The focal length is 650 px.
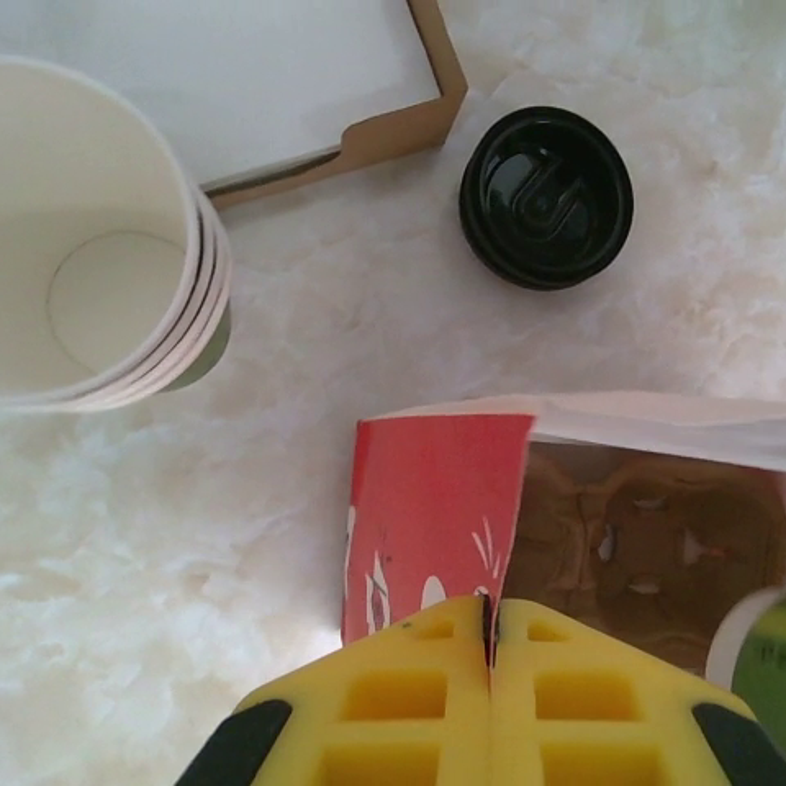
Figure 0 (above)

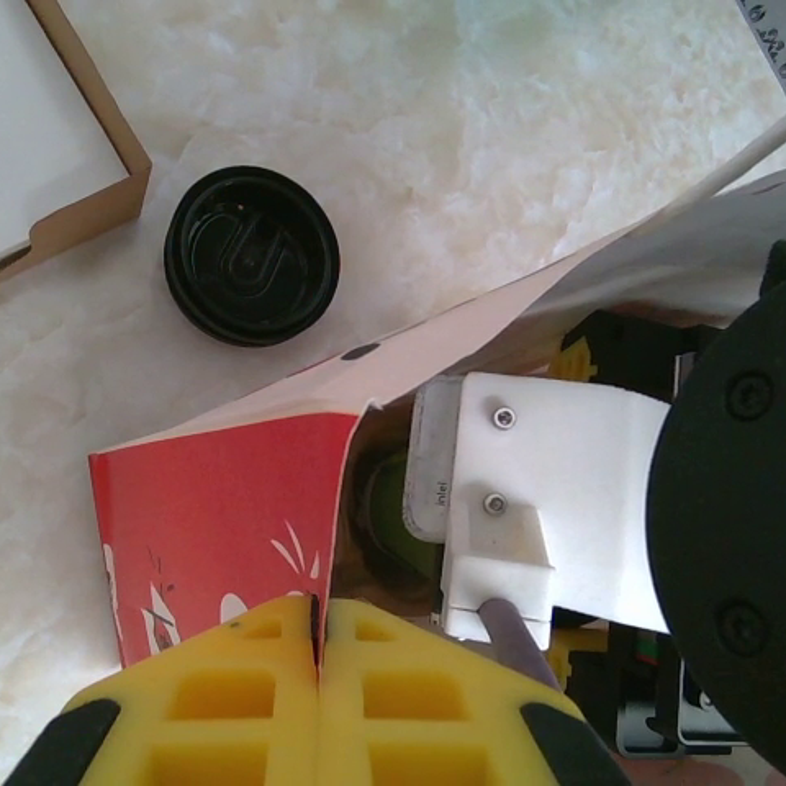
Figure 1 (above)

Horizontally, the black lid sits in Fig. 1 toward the left.
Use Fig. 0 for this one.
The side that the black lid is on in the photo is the right.
